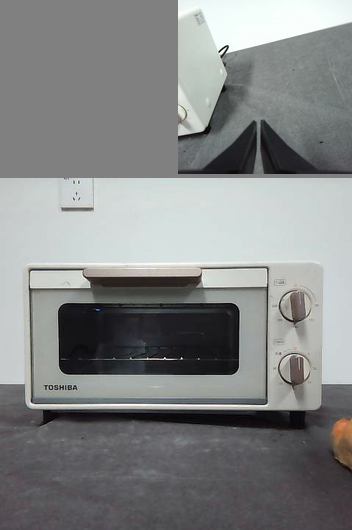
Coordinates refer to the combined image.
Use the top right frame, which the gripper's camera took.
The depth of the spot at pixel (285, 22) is 66.8 centimeters.
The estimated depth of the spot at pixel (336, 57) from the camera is 45.7 centimeters.
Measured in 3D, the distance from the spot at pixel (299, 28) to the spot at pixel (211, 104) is 51.8 centimeters.
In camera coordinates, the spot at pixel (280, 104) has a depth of 34.2 centimeters.
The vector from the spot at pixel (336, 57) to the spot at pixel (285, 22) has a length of 30.0 centimeters.
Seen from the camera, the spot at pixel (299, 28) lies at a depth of 68.1 centimeters.
